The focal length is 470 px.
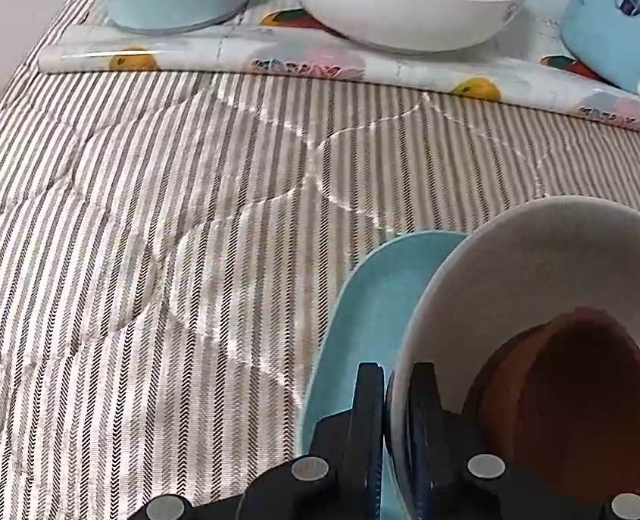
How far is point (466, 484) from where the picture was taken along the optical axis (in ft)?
0.235

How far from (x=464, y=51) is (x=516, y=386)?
1.020 ft

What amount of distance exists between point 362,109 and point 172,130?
0.411 feet

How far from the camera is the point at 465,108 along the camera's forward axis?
31.0cm

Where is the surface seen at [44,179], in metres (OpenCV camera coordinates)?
(-0.175, -0.049, 0.253)

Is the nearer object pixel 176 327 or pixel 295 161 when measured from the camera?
pixel 176 327

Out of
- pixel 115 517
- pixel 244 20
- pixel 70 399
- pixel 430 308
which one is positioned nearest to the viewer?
pixel 430 308

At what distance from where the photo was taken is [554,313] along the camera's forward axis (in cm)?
13.8

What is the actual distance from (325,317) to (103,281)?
0.387 feet

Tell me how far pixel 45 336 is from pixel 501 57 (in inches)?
14.85

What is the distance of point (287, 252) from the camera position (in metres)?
0.243

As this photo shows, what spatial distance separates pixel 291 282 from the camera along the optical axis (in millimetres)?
234

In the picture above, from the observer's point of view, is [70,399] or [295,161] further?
[295,161]

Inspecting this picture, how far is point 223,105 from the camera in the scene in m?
0.291

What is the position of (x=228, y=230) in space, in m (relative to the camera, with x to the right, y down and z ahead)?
(-0.049, -0.015, 0.246)

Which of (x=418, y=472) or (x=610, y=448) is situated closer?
(x=418, y=472)

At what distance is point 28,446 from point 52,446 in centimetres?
1.5

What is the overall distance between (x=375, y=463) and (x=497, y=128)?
0.930 feet

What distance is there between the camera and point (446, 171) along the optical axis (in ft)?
0.917

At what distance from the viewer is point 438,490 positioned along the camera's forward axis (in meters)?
0.071

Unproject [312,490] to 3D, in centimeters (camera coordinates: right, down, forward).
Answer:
(-0.2, 4.0, 7.3)

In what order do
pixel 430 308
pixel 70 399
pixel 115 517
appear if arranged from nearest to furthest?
pixel 430 308 → pixel 115 517 → pixel 70 399

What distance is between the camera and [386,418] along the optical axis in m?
0.101
